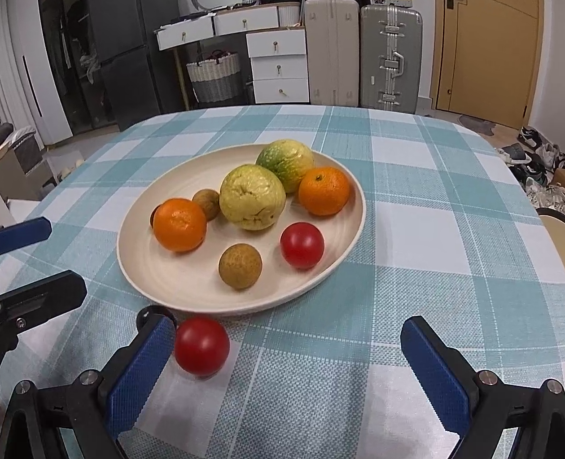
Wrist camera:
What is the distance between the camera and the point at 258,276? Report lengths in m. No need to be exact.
0.17 meters

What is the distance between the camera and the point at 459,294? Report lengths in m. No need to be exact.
0.16 meters

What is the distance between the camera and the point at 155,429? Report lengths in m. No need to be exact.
0.11 meters

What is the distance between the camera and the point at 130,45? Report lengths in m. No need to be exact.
1.40 meters

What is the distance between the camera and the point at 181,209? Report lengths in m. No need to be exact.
0.19 meters

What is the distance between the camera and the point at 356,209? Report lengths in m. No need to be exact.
0.20 meters

